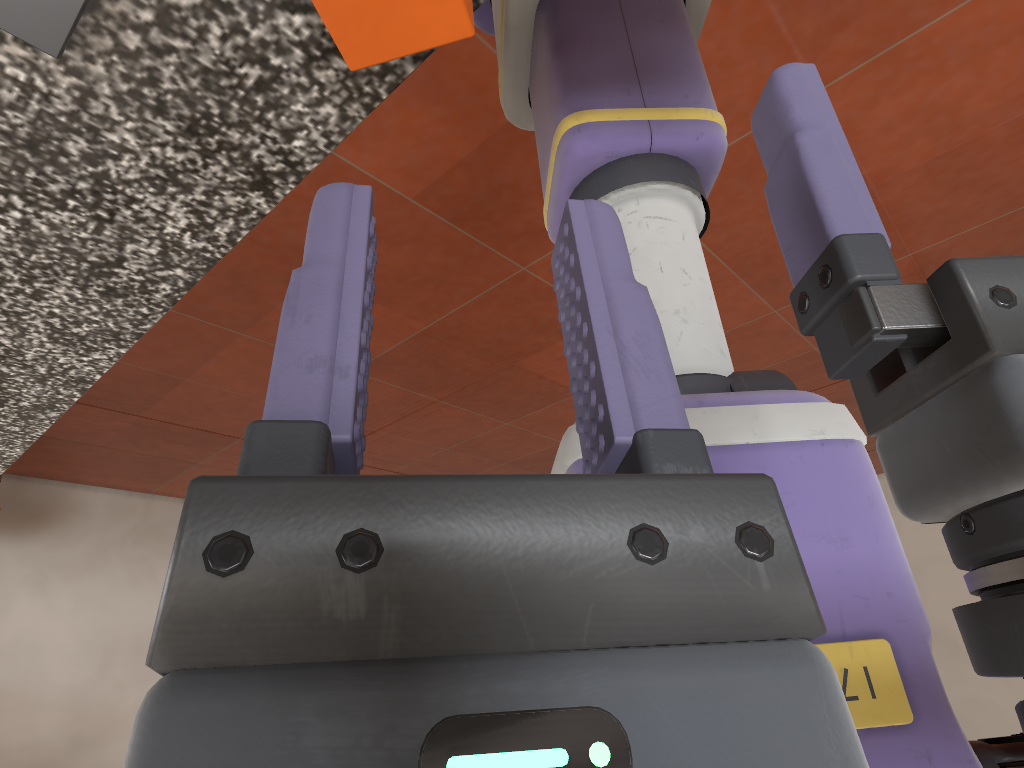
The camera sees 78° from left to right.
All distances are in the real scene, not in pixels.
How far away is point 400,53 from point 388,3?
2.7 centimetres

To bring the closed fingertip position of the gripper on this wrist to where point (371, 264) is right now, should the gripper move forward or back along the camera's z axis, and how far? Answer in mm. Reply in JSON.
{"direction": "back", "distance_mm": 19}

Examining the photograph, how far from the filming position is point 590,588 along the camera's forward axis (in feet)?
0.218

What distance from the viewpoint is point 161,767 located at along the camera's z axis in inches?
2.04

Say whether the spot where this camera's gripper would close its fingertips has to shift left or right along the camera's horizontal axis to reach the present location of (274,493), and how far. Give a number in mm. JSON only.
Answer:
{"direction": "left", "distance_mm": 17}

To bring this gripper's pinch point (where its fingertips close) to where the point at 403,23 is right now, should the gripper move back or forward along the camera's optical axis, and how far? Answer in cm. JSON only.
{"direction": "forward", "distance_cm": 18.7}

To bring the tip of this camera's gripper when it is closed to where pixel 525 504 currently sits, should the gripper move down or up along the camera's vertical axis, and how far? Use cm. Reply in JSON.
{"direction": "down", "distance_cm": 4.6}

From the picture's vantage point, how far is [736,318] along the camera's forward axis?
102.36 inches

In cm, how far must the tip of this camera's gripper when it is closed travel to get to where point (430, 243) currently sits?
194.4

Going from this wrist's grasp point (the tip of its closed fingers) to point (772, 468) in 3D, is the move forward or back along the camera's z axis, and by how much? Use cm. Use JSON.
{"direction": "forward", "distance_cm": 24.7}

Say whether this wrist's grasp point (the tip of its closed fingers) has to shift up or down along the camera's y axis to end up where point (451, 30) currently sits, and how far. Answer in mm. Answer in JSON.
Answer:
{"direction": "up", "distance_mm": 147}

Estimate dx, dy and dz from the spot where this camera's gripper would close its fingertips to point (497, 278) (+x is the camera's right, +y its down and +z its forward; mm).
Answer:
(-42, -339, 2083)

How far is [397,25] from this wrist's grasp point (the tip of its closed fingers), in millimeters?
243

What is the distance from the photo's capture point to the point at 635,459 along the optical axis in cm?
9.0

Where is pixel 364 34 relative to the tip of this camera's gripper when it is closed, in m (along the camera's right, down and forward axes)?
(-0.066, -0.144, 0.190)

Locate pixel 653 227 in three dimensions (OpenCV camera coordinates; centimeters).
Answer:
(11.0, -12.2, 48.8)

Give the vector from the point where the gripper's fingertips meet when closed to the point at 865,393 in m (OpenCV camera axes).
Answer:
(0.086, 0.034, 0.011)

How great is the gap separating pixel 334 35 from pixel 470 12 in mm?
70

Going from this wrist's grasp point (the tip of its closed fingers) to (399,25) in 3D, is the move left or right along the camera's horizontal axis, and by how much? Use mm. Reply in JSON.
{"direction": "left", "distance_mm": 47}
